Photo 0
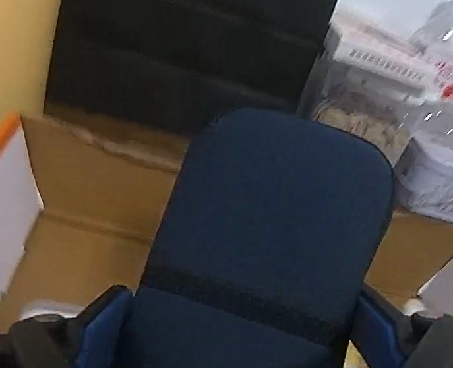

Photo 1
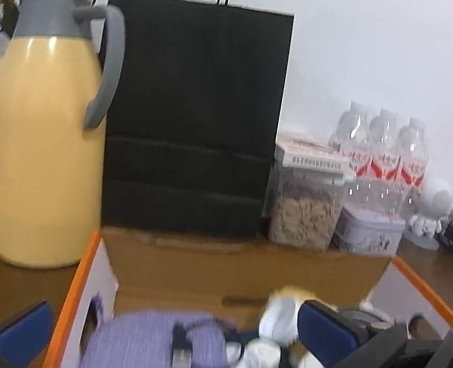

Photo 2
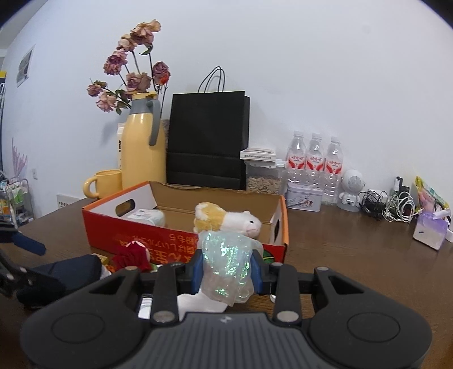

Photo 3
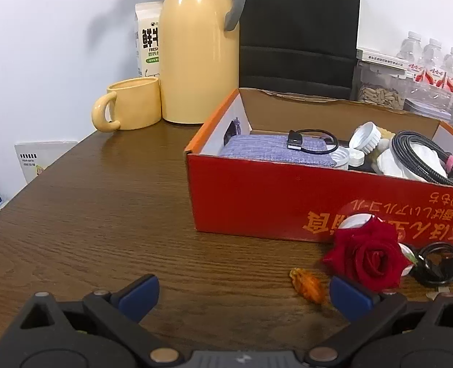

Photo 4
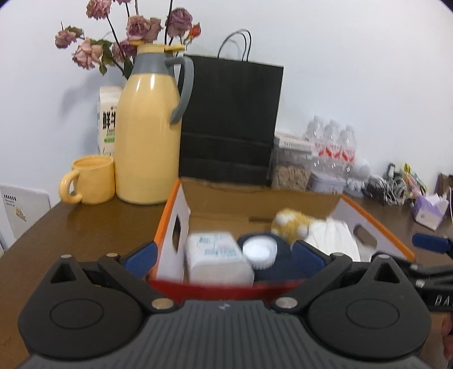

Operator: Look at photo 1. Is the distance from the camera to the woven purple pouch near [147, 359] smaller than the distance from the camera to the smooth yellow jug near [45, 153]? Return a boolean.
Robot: True
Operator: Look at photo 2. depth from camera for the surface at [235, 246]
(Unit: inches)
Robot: 5.3 in.
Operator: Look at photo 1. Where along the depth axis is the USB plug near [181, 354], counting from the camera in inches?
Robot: 9.4 in.
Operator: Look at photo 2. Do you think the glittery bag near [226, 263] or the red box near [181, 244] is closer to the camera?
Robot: The glittery bag.
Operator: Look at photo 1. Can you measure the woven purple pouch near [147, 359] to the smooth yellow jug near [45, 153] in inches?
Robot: 9.4 in.
